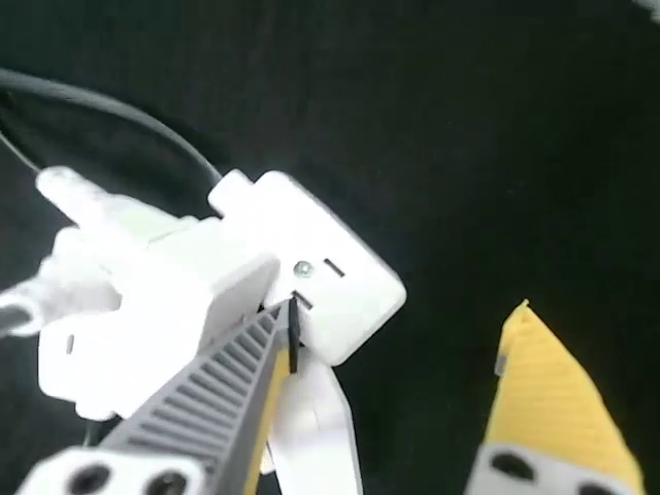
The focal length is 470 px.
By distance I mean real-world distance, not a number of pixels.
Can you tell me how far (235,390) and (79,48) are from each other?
0.102 m

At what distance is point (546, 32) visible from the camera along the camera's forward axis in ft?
0.435

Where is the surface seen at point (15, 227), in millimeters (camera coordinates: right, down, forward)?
(-87, -4, 136)

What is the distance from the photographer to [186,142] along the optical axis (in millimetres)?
134

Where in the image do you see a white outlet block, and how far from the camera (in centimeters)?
[321,272], 12.1 centimeters

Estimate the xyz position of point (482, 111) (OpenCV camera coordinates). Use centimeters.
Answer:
(4.7, -3.7, 13.6)

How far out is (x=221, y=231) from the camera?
0.120 metres

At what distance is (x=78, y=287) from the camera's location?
0.095 m

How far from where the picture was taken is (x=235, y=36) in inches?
5.15

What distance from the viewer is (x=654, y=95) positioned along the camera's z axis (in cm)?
13.7

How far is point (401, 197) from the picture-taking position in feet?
0.458

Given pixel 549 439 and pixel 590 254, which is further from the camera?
pixel 590 254

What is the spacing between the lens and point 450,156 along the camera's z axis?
0.453 feet

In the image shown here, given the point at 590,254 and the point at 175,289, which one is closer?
the point at 175,289

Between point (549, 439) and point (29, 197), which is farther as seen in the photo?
point (29, 197)

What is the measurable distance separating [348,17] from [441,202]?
0.059 m

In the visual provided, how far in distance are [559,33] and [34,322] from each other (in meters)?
0.147

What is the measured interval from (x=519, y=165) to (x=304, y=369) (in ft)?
0.282
